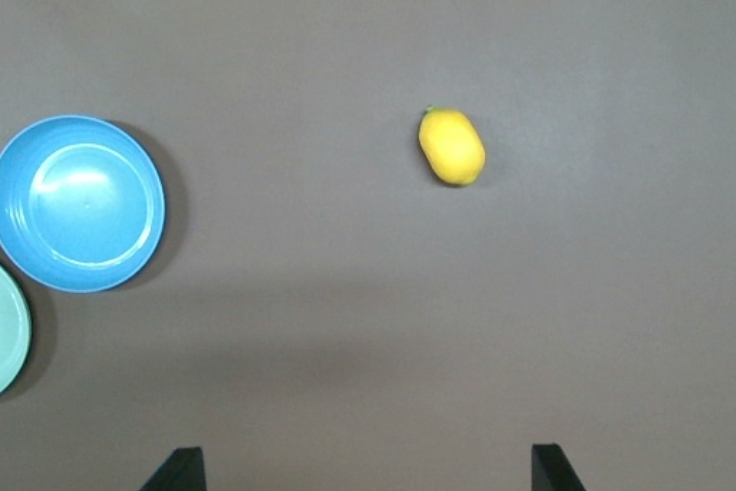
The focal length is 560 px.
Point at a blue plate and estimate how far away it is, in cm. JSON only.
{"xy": [76, 191], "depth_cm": 62.9}
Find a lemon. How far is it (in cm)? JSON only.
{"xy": [449, 139], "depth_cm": 57.5}
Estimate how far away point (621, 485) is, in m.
0.666
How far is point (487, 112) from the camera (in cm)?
62.7
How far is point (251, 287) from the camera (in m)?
0.648
